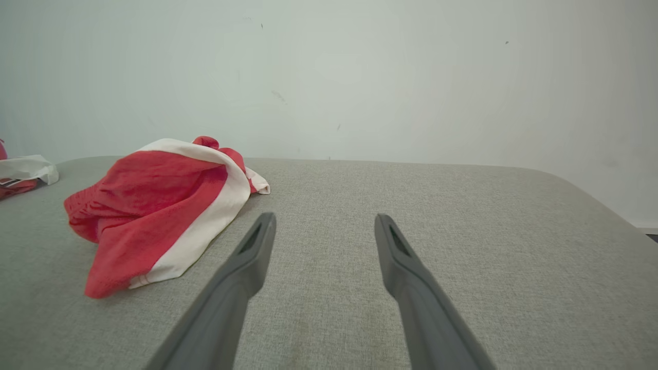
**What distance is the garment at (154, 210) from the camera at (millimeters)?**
218

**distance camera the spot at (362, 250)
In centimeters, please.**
23.7

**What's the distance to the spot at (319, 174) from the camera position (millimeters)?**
383

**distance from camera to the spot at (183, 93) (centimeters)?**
69.8

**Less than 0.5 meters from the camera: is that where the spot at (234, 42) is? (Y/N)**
N

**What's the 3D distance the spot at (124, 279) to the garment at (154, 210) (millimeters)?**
59

